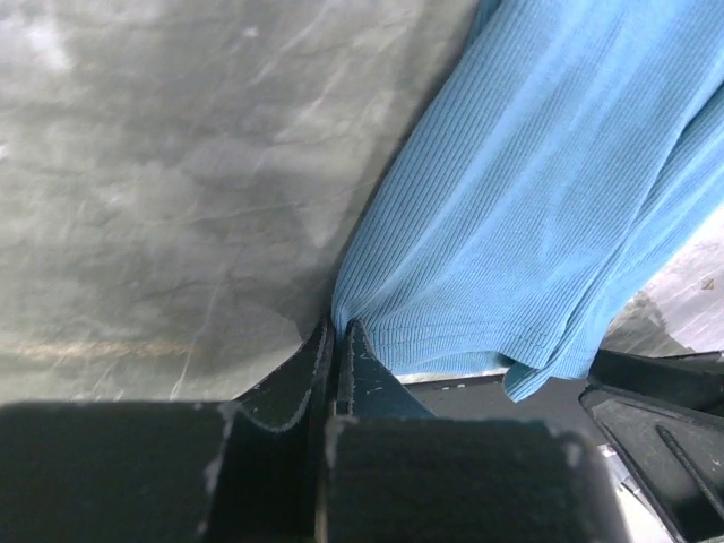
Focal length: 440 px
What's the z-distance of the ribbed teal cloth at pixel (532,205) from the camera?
0.149 m.
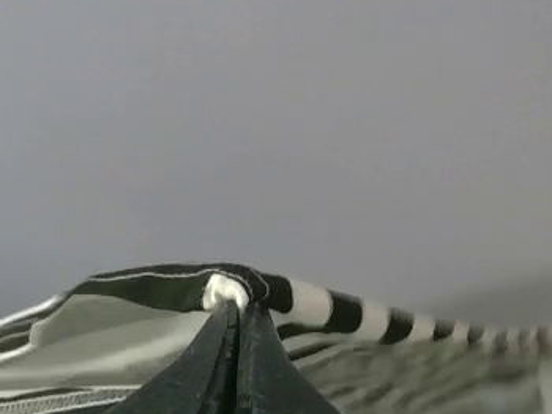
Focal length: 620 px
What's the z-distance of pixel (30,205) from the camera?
0.563 m.
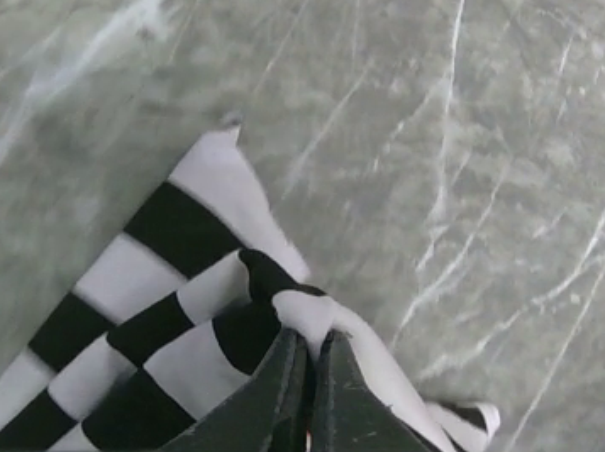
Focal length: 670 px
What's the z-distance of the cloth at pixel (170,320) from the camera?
0.184 m.
